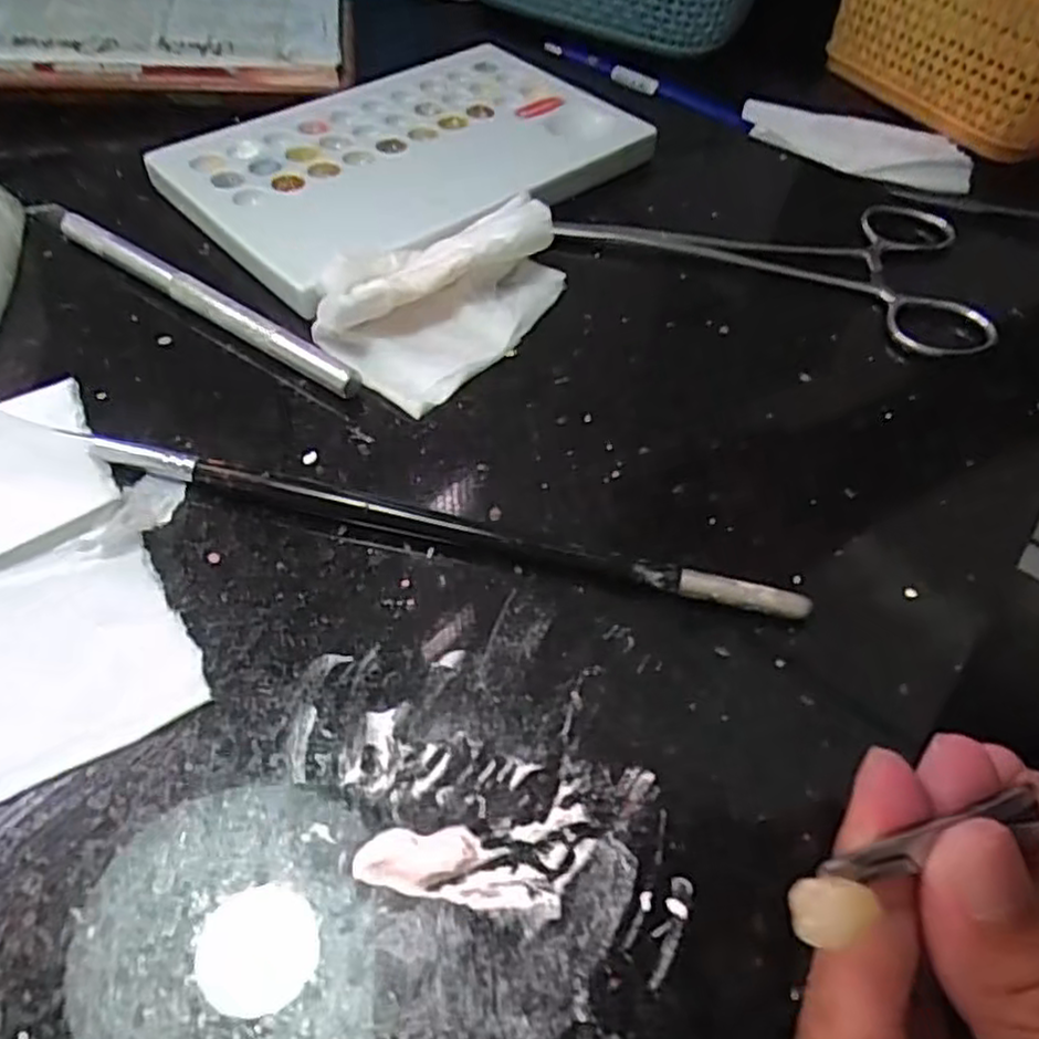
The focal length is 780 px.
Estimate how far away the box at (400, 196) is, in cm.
26.8
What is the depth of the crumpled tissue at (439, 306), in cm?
22.0
